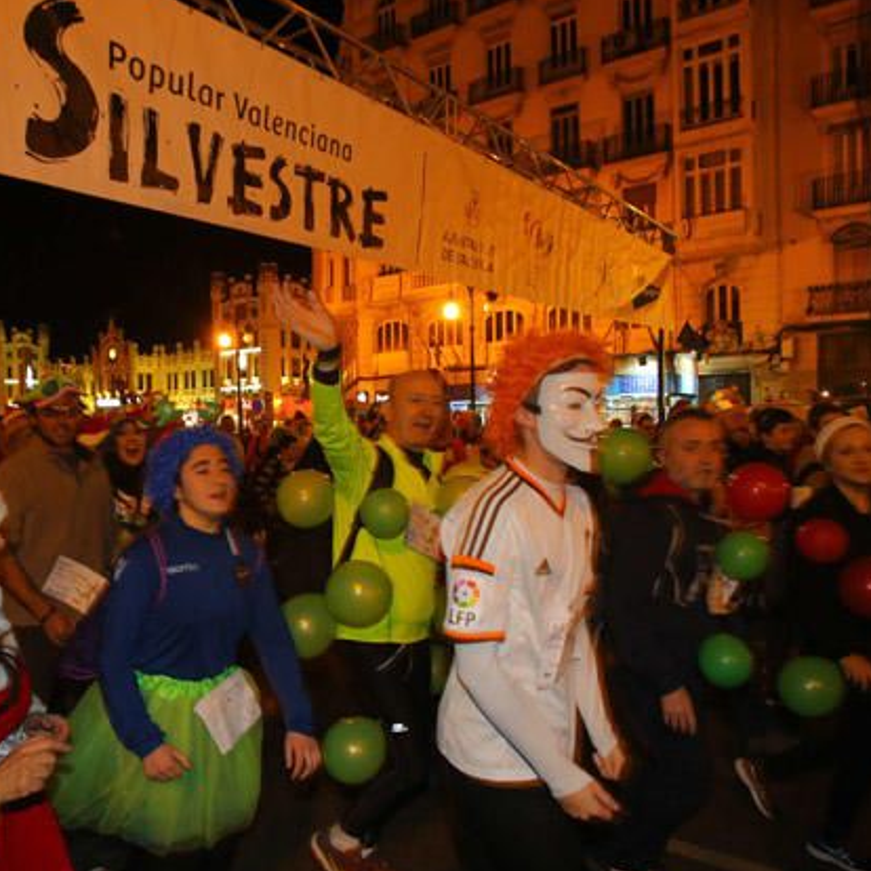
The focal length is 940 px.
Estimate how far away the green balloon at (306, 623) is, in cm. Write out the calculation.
Opposite edges: (299, 594), (320, 656)
Physical size ≈ 29.4 cm
Size in pixels = √((320 − 299)² + (656 − 594)²) = 65 px
Depth = focal length × physical size / size in pixels = 940 × 29.4 / 65 = 425.2 cm
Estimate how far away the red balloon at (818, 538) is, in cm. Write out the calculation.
Opposite edges: (794, 541), (849, 541)
Physical size ≈ 23.2 cm
Size in pixels = 849 − 794 = 55 px
Depth = focal length × physical size / size in pixels = 940 × 23.2 / 55 = 396.5 cm
